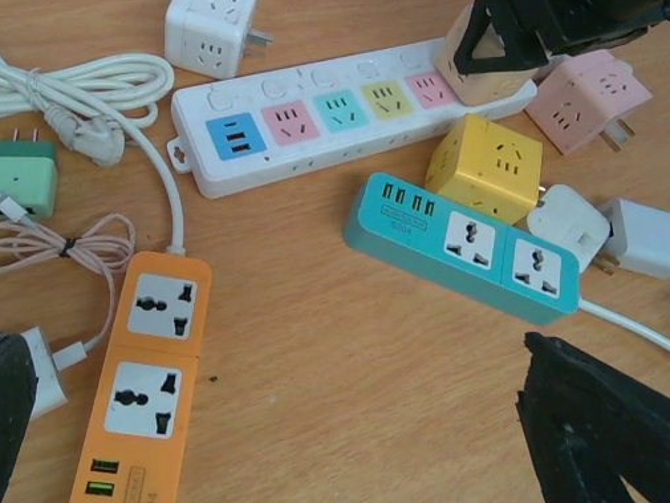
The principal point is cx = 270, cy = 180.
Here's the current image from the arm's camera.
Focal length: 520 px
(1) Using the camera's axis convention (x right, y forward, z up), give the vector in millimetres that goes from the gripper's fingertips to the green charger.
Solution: [-156, 224, 42]
